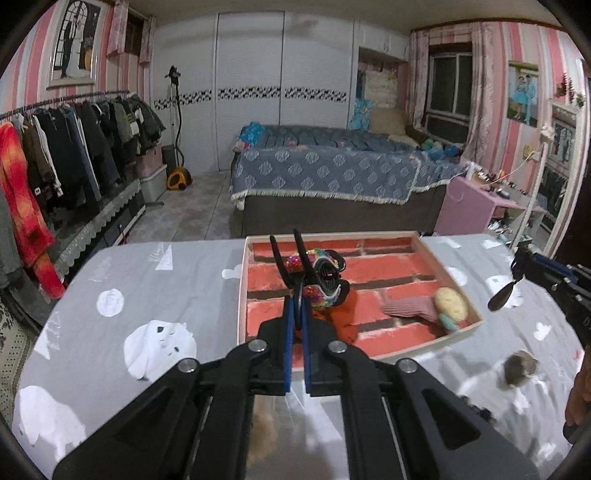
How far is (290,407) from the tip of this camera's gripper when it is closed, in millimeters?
147

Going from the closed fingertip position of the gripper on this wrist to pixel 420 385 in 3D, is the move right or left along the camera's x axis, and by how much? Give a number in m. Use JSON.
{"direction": "right", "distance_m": 0.036}

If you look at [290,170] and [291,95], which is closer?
[290,170]

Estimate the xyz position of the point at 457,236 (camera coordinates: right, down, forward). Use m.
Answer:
(0.415, -0.016, 0.476)

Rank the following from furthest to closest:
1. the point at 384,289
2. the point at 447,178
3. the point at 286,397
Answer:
the point at 447,178, the point at 384,289, the point at 286,397

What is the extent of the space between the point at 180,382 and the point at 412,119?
12.089ft

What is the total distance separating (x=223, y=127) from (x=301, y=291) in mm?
3323

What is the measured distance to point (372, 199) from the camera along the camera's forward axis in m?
1.526

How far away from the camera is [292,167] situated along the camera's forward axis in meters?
1.326

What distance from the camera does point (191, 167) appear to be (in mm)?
3023

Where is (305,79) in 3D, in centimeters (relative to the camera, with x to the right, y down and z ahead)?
(13.5, -228.2, 259.7)

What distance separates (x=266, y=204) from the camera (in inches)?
56.58

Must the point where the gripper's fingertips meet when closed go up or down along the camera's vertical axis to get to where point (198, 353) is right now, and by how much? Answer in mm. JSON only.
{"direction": "down", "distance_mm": 98}

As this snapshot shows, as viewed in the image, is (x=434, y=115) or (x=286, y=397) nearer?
(x=286, y=397)

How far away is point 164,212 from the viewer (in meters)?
2.126

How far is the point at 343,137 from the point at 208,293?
2957mm

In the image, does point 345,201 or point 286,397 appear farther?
point 345,201

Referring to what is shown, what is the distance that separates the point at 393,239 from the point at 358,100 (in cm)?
332.0

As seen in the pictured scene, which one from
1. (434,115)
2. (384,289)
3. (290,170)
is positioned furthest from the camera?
(434,115)

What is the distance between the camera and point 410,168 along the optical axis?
143.6 centimetres

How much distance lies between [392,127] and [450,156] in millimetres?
1226

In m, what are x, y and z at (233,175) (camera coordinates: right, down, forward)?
(-0.377, -0.407, 1.310)

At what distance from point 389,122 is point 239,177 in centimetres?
290.1

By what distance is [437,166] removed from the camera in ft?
4.792

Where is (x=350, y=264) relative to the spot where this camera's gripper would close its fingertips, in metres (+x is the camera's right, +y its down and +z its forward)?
(0.094, 0.004, 0.252)

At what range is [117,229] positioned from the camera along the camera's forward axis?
1543 mm

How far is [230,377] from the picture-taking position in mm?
56
